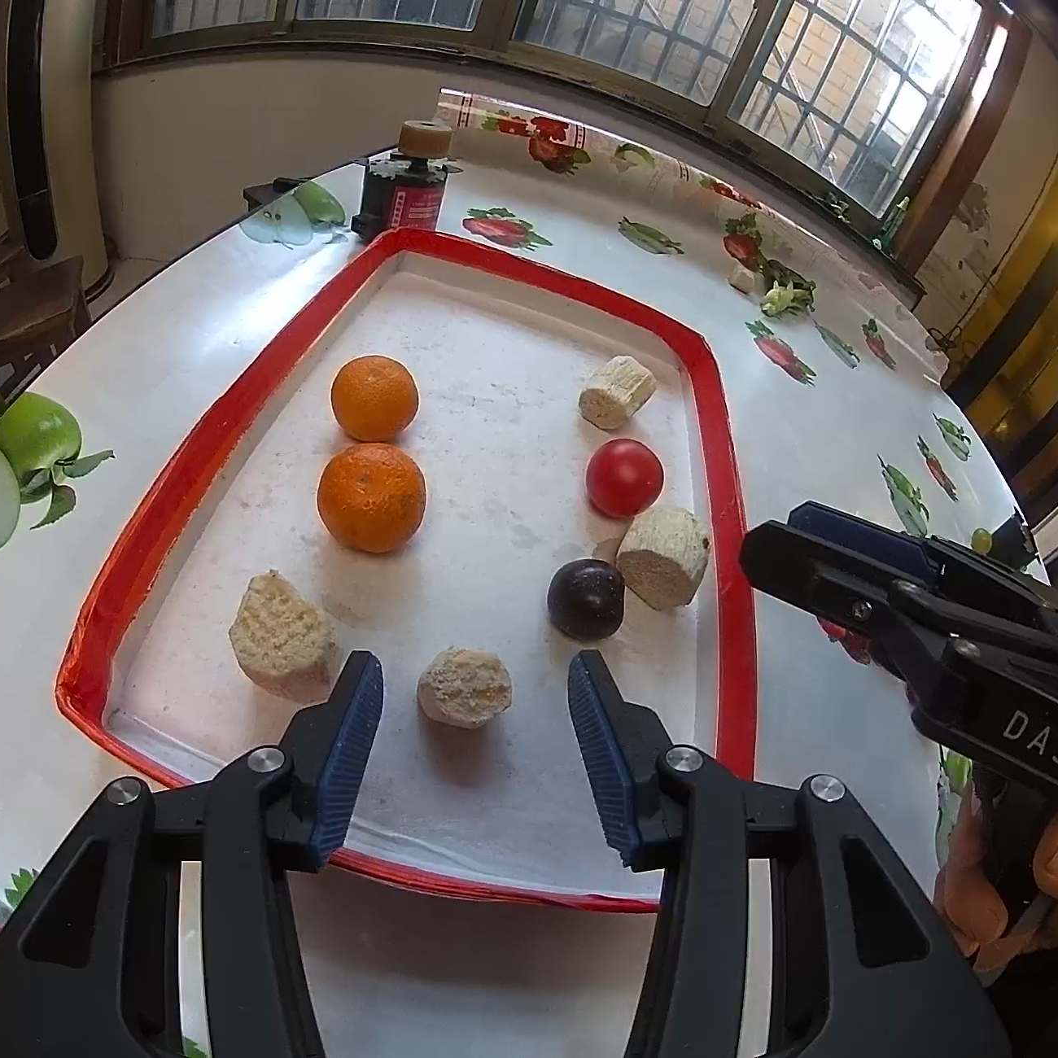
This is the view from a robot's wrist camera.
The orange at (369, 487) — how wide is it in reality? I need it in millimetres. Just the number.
35
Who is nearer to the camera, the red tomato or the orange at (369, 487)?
orange
